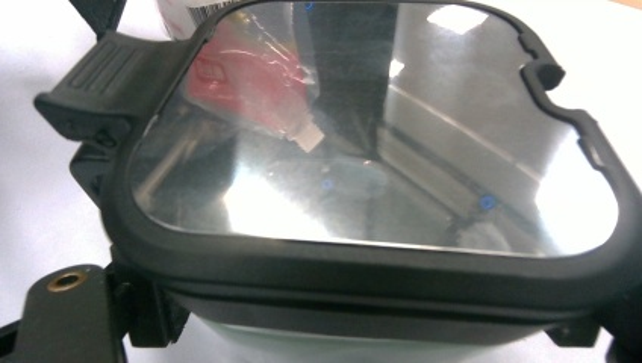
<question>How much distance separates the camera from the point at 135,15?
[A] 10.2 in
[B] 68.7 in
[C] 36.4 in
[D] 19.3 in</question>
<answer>[A] 10.2 in</answer>
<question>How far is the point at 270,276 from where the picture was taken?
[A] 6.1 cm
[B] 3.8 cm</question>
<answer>[A] 6.1 cm</answer>
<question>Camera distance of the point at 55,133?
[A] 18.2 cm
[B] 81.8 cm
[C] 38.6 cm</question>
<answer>[A] 18.2 cm</answer>
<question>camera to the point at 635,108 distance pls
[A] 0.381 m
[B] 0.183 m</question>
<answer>[B] 0.183 m</answer>
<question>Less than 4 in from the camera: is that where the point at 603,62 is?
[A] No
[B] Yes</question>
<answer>[A] No</answer>
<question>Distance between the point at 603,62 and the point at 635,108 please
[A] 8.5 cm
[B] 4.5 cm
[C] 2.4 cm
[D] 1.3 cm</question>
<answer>[B] 4.5 cm</answer>
